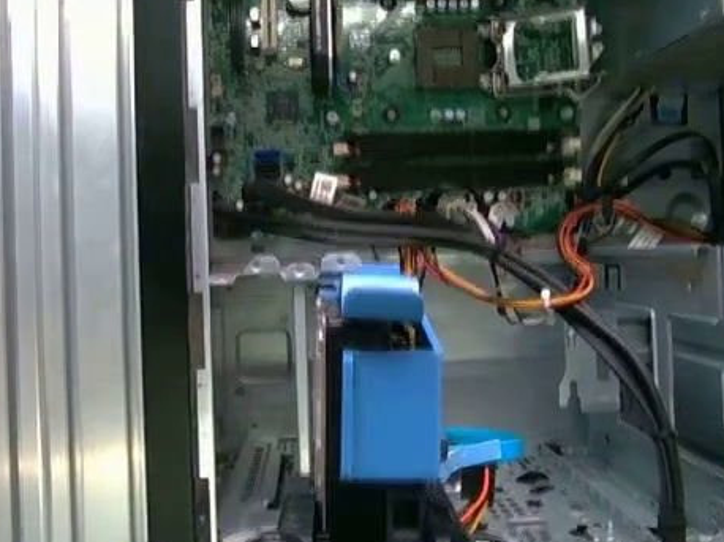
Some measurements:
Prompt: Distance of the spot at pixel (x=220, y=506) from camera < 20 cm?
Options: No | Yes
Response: No

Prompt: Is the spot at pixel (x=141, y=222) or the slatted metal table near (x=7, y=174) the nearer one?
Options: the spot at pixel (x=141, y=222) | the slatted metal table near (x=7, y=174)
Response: the spot at pixel (x=141, y=222)

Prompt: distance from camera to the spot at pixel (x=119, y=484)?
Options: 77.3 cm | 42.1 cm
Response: 42.1 cm

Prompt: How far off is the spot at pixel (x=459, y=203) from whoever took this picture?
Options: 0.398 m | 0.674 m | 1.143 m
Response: 0.398 m

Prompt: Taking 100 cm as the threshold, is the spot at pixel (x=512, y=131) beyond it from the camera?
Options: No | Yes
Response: No

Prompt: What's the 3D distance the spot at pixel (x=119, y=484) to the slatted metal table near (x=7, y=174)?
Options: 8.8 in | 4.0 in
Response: 8.8 in

